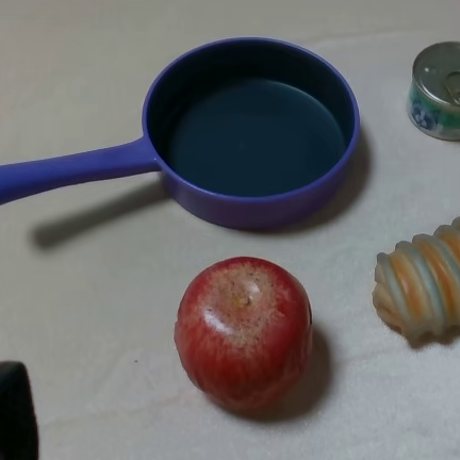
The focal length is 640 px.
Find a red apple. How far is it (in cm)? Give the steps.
Location: (245, 329)
Edge pixels: (196, 386), (293, 277)
Span in pixels = √((293 − 196)² + (386 − 277)²) = 146 px
True span ≈ 7.5 cm
Depth = focal length × true span ÷ span in pixels = 640 × 7.5 ÷ 146 = 32.9 cm
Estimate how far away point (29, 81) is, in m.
0.490
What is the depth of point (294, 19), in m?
0.537
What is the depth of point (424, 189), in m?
0.451
